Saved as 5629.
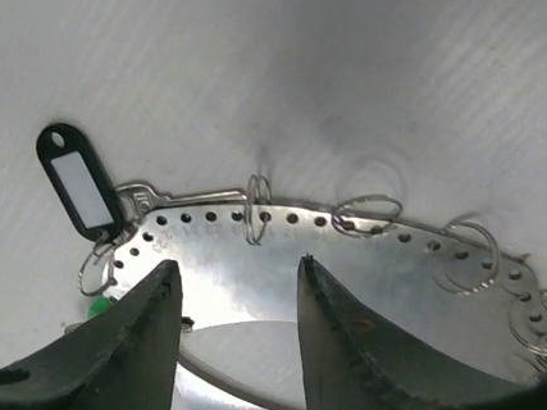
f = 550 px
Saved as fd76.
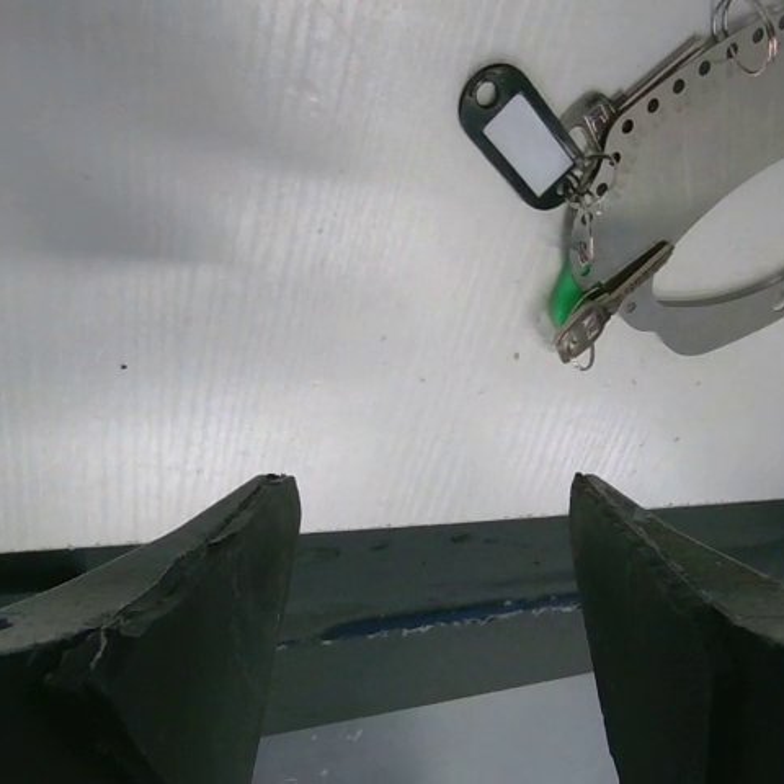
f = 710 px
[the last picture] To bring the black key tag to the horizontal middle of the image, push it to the left.
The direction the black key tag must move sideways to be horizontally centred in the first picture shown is right.
